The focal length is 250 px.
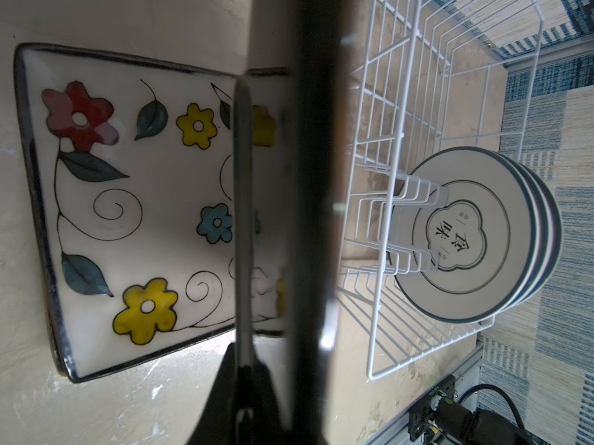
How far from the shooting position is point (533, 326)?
30.08 inches

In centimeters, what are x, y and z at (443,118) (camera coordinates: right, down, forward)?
(27.2, -18.7, 51.7)

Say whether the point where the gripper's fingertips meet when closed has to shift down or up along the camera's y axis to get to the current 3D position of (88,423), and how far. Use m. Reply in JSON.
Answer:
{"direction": "down", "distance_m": 0.112}

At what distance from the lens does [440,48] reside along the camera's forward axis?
48.9cm

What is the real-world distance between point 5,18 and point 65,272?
6.36 inches

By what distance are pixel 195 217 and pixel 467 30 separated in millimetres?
661

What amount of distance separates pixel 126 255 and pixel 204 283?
0.067 m

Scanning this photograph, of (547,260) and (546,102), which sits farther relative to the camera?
(546,102)

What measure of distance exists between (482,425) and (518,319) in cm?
35.8

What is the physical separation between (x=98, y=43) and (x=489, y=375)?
1.122 meters

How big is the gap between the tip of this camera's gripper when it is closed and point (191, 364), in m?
0.197

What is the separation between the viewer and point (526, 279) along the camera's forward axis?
27.3cm

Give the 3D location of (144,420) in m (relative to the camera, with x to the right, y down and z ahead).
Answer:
(-0.144, 0.175, 0.220)

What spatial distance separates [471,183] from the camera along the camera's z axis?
326 mm

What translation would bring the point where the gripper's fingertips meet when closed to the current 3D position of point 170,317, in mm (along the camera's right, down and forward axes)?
(-90, 26, 100)

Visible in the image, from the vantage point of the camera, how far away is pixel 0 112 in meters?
0.135

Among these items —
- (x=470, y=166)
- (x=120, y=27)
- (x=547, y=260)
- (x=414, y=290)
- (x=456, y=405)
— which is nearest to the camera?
(x=120, y=27)

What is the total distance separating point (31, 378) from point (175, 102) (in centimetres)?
22.5

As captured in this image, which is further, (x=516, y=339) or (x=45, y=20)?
(x=516, y=339)

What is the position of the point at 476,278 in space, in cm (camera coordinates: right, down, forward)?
(19.4, 5.7, 31.1)

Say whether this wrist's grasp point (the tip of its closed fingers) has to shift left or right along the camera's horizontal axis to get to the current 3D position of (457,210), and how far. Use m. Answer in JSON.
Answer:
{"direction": "right", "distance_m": 0.209}

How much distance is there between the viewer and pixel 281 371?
78 millimetres

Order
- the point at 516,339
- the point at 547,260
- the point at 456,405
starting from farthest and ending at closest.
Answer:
1. the point at 516,339
2. the point at 456,405
3. the point at 547,260

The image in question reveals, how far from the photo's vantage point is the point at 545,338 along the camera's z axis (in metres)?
0.750

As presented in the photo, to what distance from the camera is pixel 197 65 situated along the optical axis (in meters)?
0.213

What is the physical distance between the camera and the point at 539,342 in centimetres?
75.8

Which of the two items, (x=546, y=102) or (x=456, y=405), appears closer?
(x=456, y=405)
